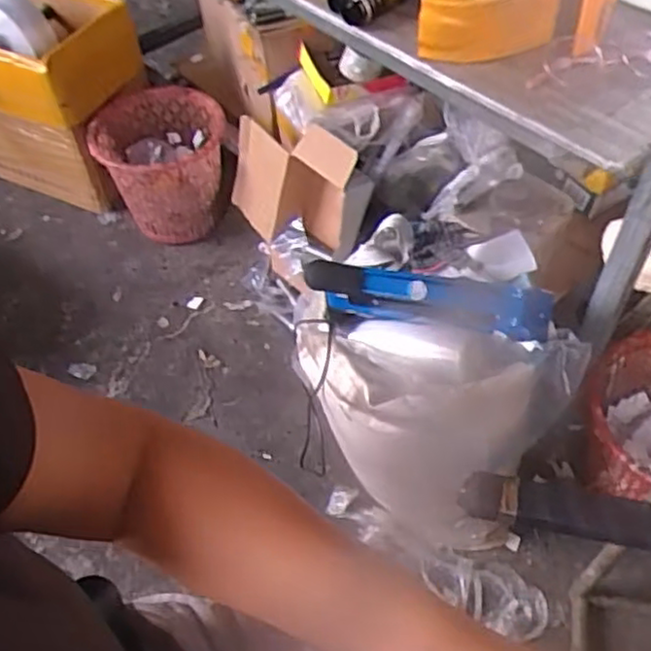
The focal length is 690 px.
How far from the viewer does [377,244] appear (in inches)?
39.44

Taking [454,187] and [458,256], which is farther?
[454,187]

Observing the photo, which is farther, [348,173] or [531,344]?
[348,173]

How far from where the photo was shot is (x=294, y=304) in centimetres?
141.0

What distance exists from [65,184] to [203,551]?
1.398 m

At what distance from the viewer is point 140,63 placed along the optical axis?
1550mm

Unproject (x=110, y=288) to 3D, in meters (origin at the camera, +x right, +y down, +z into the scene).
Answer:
(-0.462, -0.080, 1.486)

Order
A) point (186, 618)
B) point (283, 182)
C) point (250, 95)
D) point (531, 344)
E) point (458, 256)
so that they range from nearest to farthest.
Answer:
1. point (186, 618)
2. point (531, 344)
3. point (458, 256)
4. point (283, 182)
5. point (250, 95)

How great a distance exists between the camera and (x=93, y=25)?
59.41 inches

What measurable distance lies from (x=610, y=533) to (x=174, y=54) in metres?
1.570

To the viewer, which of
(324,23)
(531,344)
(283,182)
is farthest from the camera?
(283,182)

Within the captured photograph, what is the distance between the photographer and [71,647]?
0.283m

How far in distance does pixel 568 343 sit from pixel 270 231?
0.697 metres

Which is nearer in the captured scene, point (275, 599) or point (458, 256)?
point (275, 599)

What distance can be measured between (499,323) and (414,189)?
53.5cm

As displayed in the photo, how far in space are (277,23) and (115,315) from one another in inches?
26.12

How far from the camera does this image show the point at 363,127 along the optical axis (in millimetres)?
1291

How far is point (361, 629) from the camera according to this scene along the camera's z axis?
337mm

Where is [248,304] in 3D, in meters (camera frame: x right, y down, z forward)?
(-0.162, -0.044, 1.449)

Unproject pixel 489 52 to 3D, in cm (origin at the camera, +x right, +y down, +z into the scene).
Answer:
(14.2, -23.7, 60.1)

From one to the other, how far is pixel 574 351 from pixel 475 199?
1.382ft

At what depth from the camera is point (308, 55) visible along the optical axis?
4.379 ft

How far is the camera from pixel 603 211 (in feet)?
4.508
